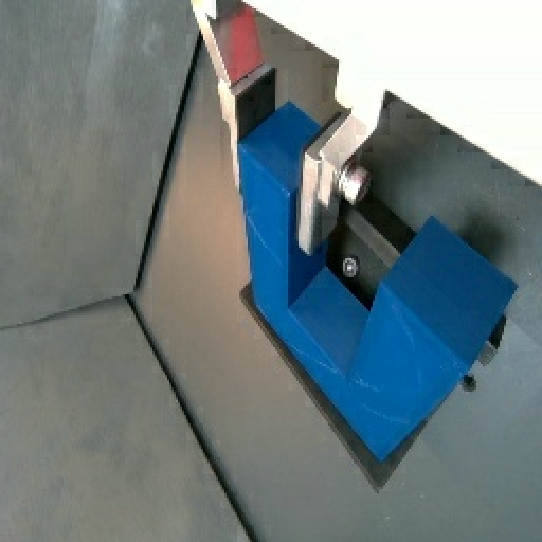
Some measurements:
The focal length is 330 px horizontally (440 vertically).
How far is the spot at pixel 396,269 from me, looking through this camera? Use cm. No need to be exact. 10cm.
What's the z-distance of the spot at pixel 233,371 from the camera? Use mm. 287mm.
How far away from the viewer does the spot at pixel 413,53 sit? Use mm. 68mm.
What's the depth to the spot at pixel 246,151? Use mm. 133mm.
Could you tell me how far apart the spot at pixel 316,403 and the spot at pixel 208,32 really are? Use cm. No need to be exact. 15cm.
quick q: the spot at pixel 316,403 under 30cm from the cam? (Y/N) Y.
